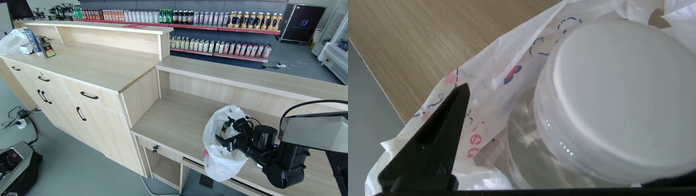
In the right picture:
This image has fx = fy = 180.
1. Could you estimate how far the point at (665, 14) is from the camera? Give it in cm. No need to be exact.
27 cm
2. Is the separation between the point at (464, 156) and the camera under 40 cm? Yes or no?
yes
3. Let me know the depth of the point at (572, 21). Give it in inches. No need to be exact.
8 in
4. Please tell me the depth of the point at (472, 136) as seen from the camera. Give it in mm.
175 mm
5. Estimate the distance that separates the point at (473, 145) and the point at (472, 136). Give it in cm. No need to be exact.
1 cm
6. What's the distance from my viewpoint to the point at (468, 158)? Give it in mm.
161 mm
